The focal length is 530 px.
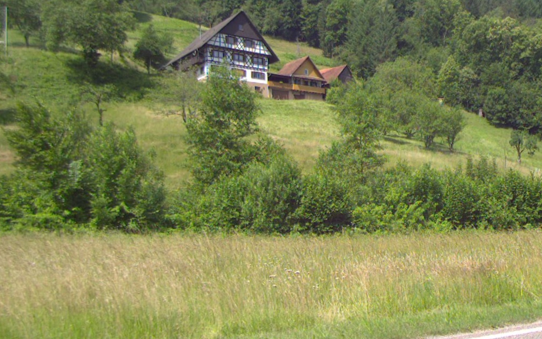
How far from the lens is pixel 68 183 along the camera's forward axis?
27480 mm

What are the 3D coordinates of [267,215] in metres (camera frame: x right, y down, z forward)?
(-0.08, 2.24, 27.09)

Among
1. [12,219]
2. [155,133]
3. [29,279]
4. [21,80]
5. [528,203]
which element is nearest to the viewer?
[29,279]

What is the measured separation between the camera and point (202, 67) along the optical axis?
4199 cm

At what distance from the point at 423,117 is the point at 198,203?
55.0m

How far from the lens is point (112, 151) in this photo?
1127 inches

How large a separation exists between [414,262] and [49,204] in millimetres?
22606

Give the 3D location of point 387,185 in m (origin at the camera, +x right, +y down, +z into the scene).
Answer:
(6.67, 0.84, 29.74)

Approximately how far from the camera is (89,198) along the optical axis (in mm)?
28668

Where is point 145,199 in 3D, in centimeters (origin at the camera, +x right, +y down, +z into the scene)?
(-612, 147, 2806)

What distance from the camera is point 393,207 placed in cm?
2856

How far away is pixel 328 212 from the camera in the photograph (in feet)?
88.7

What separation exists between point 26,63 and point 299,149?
1834 inches

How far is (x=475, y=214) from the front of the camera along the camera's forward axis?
2952 cm

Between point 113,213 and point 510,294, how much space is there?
2429 centimetres

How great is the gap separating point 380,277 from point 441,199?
24291 mm

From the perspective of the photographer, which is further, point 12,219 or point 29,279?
point 12,219

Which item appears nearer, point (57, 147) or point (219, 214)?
point (57, 147)

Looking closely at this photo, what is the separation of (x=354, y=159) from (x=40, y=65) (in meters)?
59.8

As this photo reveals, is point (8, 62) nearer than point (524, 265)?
No

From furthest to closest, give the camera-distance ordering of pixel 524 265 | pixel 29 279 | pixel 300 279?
pixel 524 265 > pixel 300 279 > pixel 29 279

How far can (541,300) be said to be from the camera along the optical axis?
686 centimetres

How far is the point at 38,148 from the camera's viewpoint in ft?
88.1
